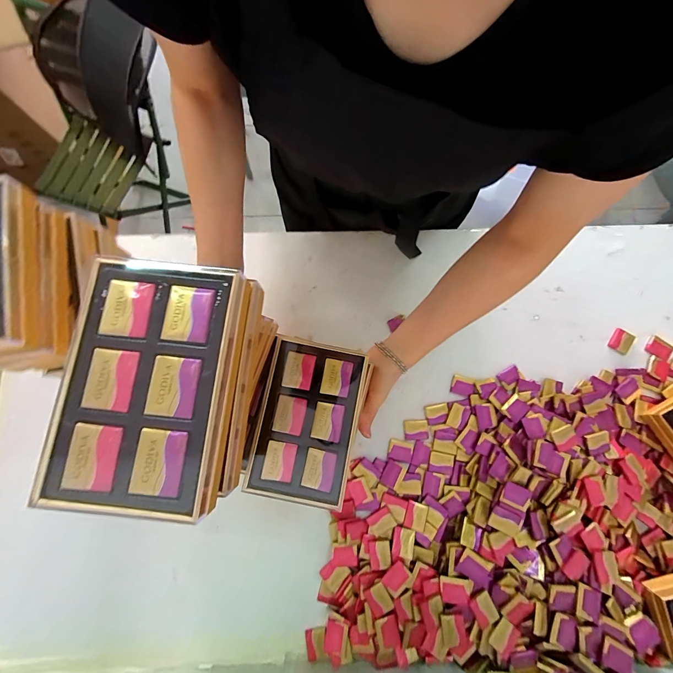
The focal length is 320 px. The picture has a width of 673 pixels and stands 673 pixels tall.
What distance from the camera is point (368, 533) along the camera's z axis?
0.504 meters

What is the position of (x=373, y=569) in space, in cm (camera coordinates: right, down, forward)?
(5.7, 35.6, 48.5)

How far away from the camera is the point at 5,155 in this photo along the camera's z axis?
1.206m

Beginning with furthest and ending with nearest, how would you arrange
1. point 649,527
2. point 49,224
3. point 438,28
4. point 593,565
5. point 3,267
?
point 649,527
point 593,565
point 49,224
point 3,267
point 438,28

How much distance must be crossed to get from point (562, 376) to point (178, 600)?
2.446ft

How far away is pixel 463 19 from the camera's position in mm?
156

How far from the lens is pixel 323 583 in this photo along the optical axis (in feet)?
1.627

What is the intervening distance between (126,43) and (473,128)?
119.6 centimetres

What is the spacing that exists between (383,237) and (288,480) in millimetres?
461

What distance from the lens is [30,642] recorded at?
0.474 meters

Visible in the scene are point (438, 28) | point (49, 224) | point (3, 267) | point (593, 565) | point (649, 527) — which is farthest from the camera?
point (649, 527)

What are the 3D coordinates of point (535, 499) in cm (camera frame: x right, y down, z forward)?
(30.6, 25.2, 49.0)

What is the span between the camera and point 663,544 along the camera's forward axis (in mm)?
510

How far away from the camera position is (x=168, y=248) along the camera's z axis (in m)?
0.605

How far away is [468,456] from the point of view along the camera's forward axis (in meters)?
0.527

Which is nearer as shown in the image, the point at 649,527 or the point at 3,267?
the point at 3,267

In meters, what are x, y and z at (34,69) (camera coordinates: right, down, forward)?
(-1.079, -0.955, 1.139)

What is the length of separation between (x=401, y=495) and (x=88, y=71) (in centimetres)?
138.1

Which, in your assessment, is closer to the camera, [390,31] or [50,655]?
[390,31]

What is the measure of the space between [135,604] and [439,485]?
0.519 meters

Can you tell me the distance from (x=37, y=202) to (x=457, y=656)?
2.570 ft

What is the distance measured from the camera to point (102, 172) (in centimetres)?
105.9
